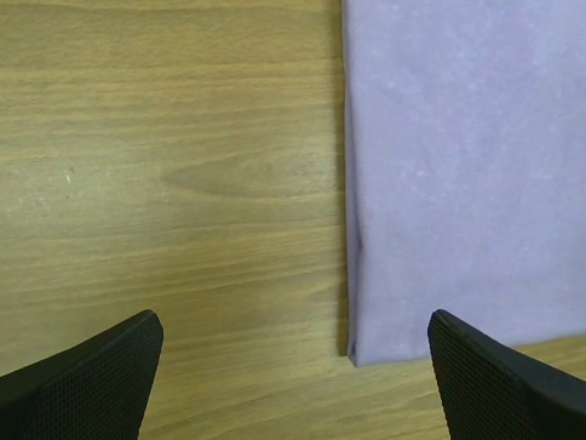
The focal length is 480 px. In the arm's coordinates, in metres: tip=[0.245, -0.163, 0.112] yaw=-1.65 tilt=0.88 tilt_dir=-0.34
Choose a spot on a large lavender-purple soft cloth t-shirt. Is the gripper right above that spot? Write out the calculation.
Large lavender-purple soft cloth t-shirt: pixel (522, 98)
Where the gripper would land: (244, 293)
Gap right in the picture: about 0.166 m
Gap up in the picture: about 0.109 m
Picture right, in the arm's axes = (cos(yaw), sin(yaw)) = (cos(-1.65), sin(-1.65)) = (-0.079, -0.997)
Picture up, in the arm's axes = (-sin(yaw), cos(yaw)) = (0.997, -0.079)
Move = gap right * picture right + gap up * picture up = 0.166 * (-0.079, -0.997) + 0.109 * (0.997, -0.079) = (0.096, -0.174) m
Target = tip + move = (0.245, -0.163) + (0.096, -0.174) = (0.341, -0.337) m
Length of the move = sqrt(0.096^2 + (-0.174)^2) = 0.199 m
Lined up (within 0.02 m)? 0.199 >= 0.02, so no
